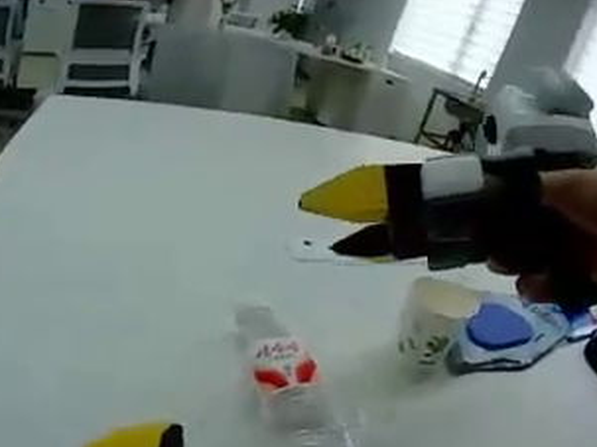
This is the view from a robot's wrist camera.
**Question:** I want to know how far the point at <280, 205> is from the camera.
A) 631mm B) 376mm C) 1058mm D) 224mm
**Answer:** A

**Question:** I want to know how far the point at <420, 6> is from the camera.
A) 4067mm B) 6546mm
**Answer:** A

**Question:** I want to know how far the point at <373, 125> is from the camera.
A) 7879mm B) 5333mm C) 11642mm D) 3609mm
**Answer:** D

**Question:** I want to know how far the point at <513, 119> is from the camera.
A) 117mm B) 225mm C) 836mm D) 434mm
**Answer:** B

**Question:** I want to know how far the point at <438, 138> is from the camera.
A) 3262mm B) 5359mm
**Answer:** A

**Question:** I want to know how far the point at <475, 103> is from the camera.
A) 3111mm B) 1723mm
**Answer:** A

